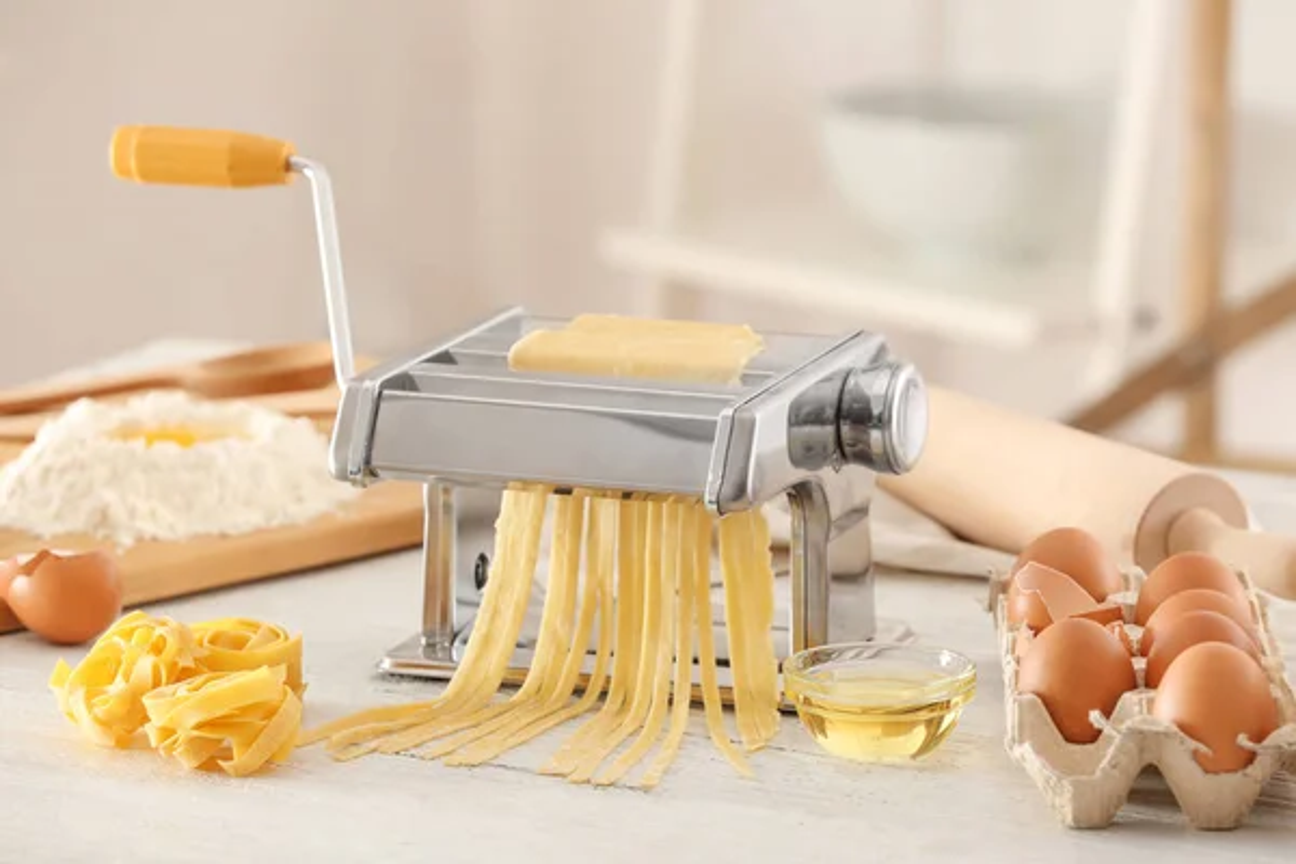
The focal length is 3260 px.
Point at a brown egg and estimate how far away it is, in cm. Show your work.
Position in the image: (1217, 703)
Edge pixels: (1186, 651), (1253, 759)
Size in the image = sqrt((1253 - 1186)^2 + (759 - 651)^2) = 127 px
Physical size ≈ 4.5 cm
Depth = focal length * physical size / size in the image = 3260 * 4.5 / 127 = 115.5 cm
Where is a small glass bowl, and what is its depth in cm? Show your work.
Position in the image: (880, 698)
Edge pixels: (787, 696), (970, 698)
Size in the image = sqrt((970 - 787)^2 + (698 - 696)^2) = 183 px
Physical size ≈ 6.9 cm
Depth = focal length * physical size / size in the image = 3260 * 6.9 / 183 = 122.9 cm
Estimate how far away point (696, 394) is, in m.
1.25
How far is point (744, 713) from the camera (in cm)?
127.2
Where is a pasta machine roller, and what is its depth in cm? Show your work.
Position in the image: (586, 417)
Edge pixels: (113, 165), (865, 515)
Size in the image = sqrt((865 - 113)^2 + (515 - 165)^2) = 829 px
Physical size ≈ 32.3 cm
Depth = focal length * physical size / size in the image = 3260 * 32.3 / 829 = 127.0 cm
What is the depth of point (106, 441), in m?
1.51
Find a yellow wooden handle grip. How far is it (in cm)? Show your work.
Position in the image: (199, 156)
Edge pixels: (111, 152), (286, 163)
Size in the image = sqrt((286 - 111)^2 + (163 - 152)^2) = 175 px
Physical size ≈ 7.4 cm
Depth = focal length * physical size / size in the image = 3260 * 7.4 / 175 = 137.9 cm
